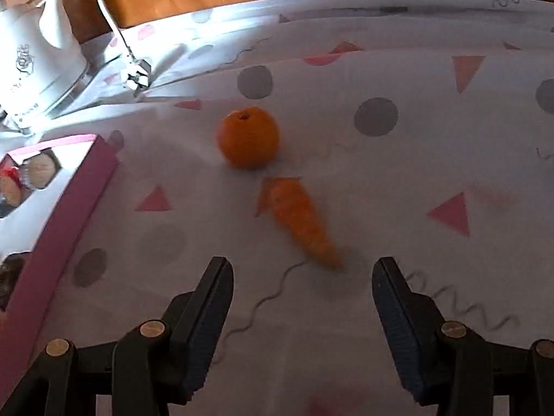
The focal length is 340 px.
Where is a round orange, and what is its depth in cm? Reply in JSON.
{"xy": [247, 131], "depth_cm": 19.6}
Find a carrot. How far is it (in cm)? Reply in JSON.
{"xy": [292, 208], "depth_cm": 17.1}
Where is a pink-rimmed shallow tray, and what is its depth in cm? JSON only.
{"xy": [59, 225], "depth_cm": 17.6}
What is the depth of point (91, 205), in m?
0.21
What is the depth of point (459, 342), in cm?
6.8
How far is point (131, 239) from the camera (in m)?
0.19
